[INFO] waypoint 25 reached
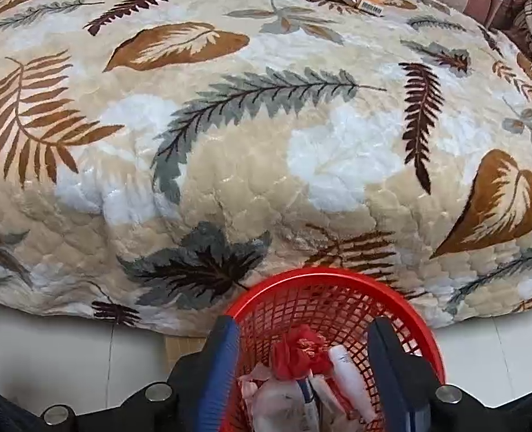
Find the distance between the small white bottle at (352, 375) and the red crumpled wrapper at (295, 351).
7.6 centimetres
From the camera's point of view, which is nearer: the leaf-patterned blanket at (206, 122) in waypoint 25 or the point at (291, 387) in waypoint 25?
The leaf-patterned blanket at (206, 122) in waypoint 25
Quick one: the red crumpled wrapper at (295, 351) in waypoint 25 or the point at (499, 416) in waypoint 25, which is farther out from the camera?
The red crumpled wrapper at (295, 351) in waypoint 25
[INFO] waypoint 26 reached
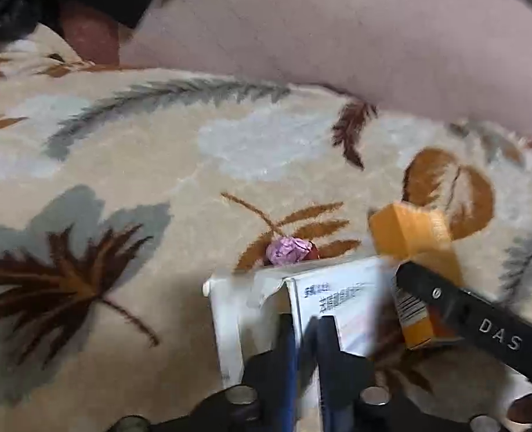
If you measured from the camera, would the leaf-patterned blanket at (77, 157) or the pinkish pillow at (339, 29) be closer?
The leaf-patterned blanket
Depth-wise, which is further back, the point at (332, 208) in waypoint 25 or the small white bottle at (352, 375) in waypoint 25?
The small white bottle at (352, 375) in waypoint 25
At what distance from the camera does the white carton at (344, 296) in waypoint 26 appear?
15.5 centimetres
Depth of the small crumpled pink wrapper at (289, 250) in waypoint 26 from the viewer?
20.5 centimetres
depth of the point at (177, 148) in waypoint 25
26.2 centimetres
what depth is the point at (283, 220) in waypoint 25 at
28.9 centimetres
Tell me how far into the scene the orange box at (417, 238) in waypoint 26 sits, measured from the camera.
22.4 centimetres
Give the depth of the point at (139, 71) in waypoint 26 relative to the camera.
31.4 centimetres
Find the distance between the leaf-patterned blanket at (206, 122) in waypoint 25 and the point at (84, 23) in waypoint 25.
24.8 centimetres
